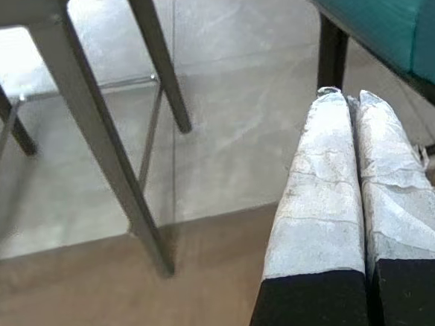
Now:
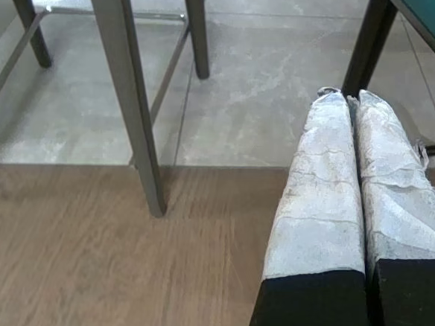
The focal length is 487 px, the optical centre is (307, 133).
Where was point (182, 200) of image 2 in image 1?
[188, 255]
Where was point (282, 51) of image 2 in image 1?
[258, 89]
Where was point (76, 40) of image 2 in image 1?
[57, 122]
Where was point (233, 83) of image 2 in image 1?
[216, 130]
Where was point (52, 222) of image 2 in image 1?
[64, 305]
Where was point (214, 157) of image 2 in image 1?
[211, 206]
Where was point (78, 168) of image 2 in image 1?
[80, 246]
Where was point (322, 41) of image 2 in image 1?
[294, 71]
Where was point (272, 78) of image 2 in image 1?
[252, 117]
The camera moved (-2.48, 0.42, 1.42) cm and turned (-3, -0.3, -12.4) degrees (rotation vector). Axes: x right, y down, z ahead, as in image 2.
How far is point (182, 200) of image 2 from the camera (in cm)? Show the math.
Same point in image 1: (188, 255)
Lens distortion: small
With the camera's turn undone = (188, 255) rotated by (3, 0.3, 12.4) degrees = (171, 201)
Disparity in x = 171 - 182 = -11 px
Pixels from centre = 171 - 307 = -136 px
Depth = (focal length × move right - pixels from centre × move ahead) / disparity = (487 × (-2.48) - (-136) × 1.42) / (-11) = (-1207.76 - (-193.12)) / (-11) = -1014.64 / (-11) = 92.2 cm
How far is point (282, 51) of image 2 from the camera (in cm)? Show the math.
Same point in image 1: (258, 89)
Lens distortion: small
With the camera's turn undone = (258, 89) rotated by (3, 0.3, 12.4) degrees = (274, 54)
Disparity in x = 274 - 282 = -8 px, too small to triangulate
Depth ≈ 130.6 cm
